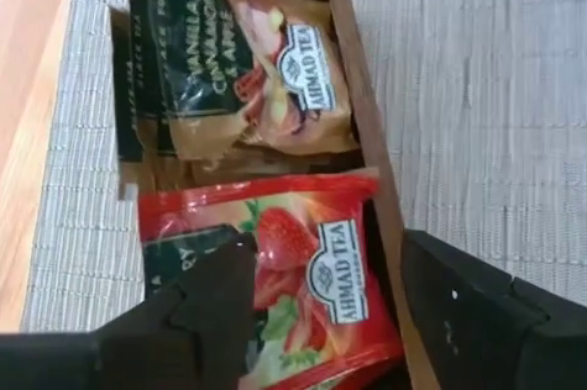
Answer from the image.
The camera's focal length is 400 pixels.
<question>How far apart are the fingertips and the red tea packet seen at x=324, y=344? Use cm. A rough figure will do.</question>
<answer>about 3 cm</answer>
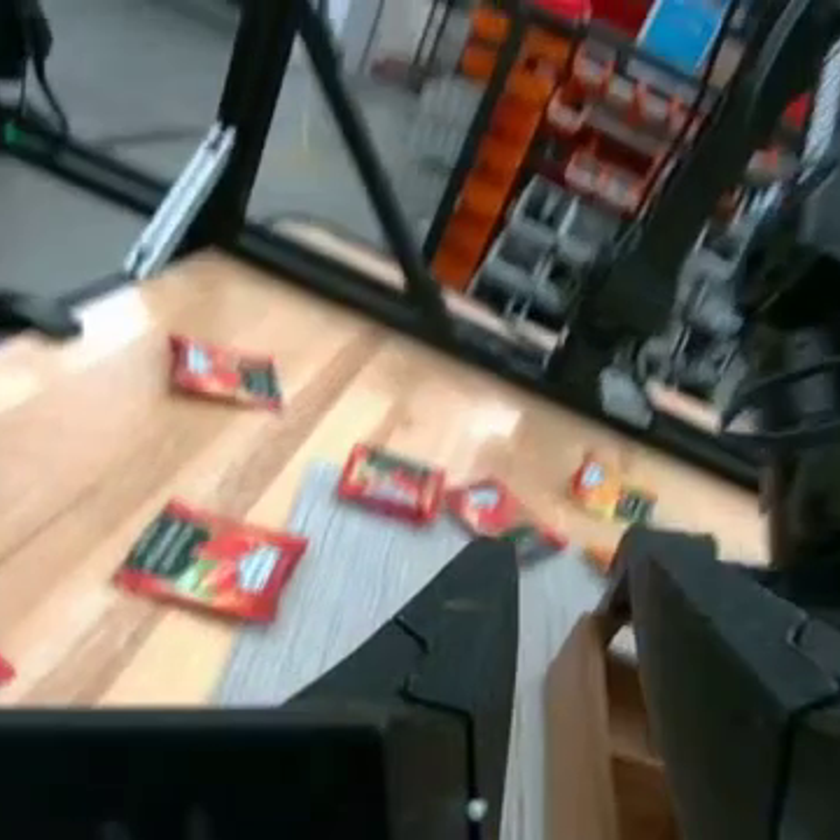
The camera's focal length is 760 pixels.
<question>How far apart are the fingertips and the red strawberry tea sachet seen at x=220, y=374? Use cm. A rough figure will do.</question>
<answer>about 45 cm</answer>
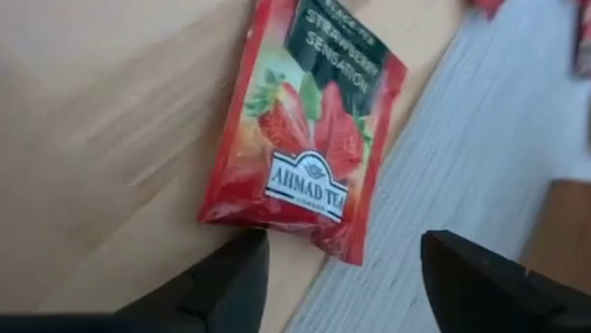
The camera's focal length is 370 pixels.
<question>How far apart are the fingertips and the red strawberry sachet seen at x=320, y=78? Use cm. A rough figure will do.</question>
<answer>about 5 cm</answer>
